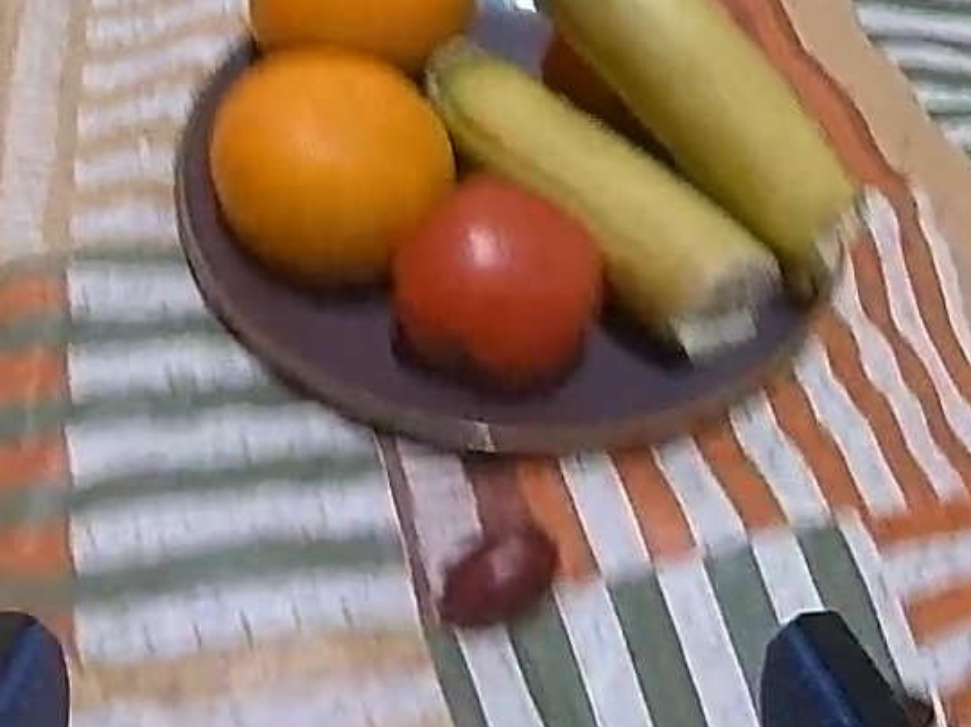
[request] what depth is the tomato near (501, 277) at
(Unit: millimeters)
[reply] 251
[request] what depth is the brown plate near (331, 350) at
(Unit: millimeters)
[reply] 272
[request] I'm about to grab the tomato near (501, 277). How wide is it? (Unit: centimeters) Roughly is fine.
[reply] 5
